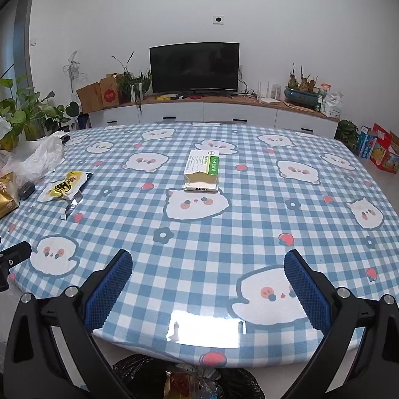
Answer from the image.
Depth comparison between the small silver sachet seen at <71, 209> and the spot at pixel <328, 253>: which is farther? Answer in a sentence. Answer: In terms of distance to the camera, between the small silver sachet seen at <71, 209> and the spot at pixel <328, 253> the larger belongs to the small silver sachet seen at <71, 209>.
How far into the scene is the spot at pixel <104, 80>, counting from the camera? (in meters) Answer in a sentence. Answer: In camera coordinates, the spot at pixel <104, 80> has a depth of 1.235 m.
How much distance separates the camera from the spot at pixel <48, 172>? (in meters) Answer in a sentence. Answer: The spot at pixel <48, 172> sits 0.406 m from the camera.
How far does the camera sit from the spot at pixel <273, 76>? (in meters) Answer in a sentence. Answer: Along the camera's viewing axis, the spot at pixel <273, 76> is 1.243 m out.
